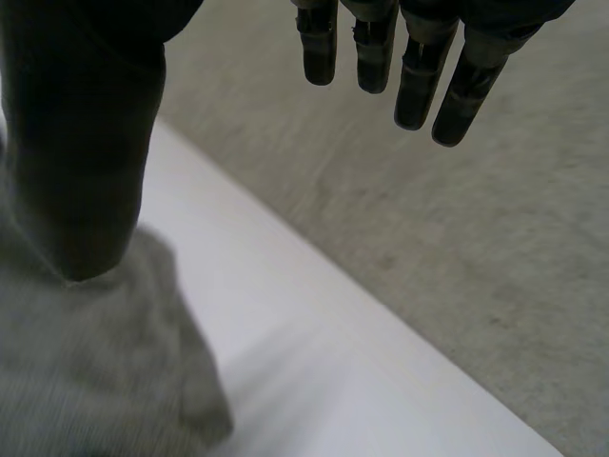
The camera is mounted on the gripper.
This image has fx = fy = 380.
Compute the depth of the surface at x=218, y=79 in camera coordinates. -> I'd say 82.3 cm.
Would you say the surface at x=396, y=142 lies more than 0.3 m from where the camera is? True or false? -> true
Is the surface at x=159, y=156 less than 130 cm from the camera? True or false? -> true
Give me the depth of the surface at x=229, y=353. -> Its depth is about 41.6 cm.
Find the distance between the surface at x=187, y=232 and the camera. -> The camera is 56.5 cm from the surface at x=187, y=232.
